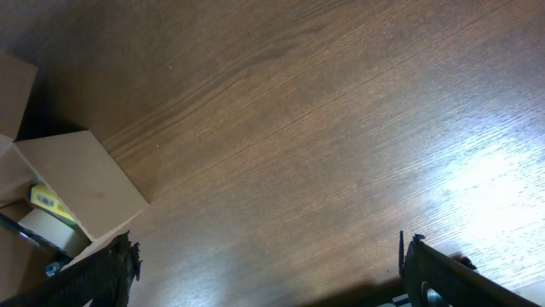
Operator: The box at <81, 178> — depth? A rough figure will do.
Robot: Looks like 32cm.
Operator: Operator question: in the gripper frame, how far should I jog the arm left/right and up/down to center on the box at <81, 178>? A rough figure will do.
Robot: Move 22cm left and 9cm down.
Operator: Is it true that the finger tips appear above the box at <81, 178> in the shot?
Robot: No.
